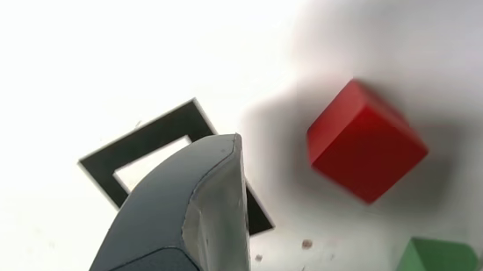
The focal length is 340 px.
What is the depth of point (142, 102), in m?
0.20
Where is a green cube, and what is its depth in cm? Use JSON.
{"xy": [435, 266], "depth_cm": 21.2}
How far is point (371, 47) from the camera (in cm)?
17.4
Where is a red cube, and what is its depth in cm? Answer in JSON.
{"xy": [362, 145], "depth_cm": 15.9}
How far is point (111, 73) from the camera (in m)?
0.20
